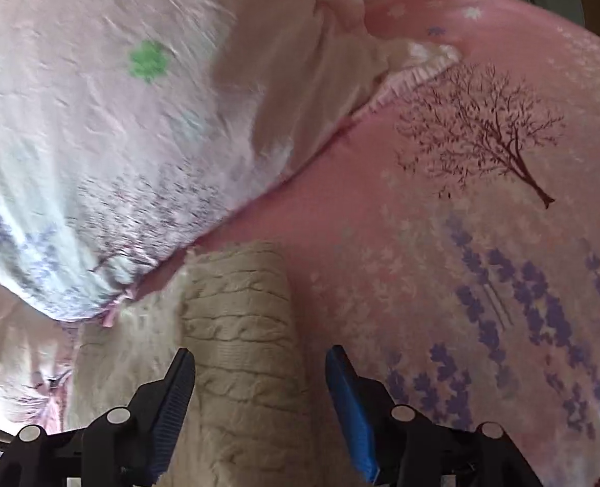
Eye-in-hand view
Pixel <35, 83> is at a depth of 117 mm.
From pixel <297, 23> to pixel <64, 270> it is 260 mm.
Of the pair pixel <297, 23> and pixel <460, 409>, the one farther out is pixel <297, 23>.
